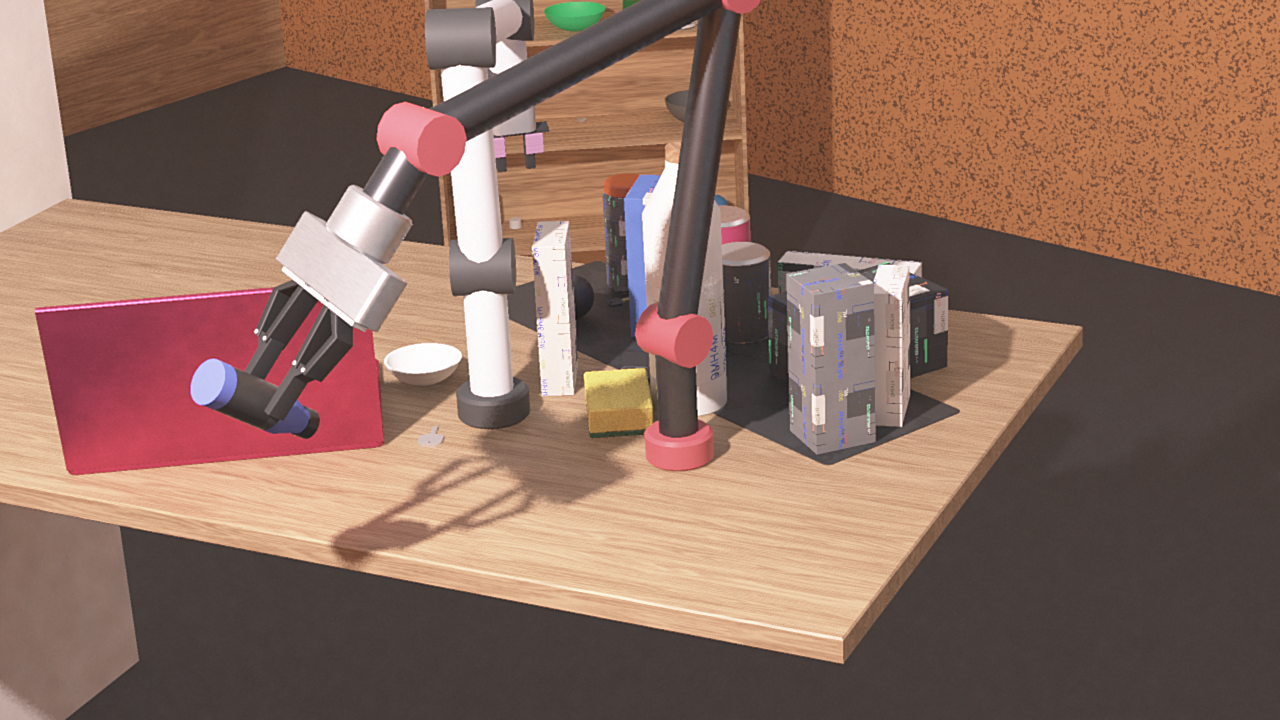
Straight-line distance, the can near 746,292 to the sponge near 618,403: 0.28m.
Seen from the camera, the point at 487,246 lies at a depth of 2.73m.
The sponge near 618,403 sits 2.77m from the camera.
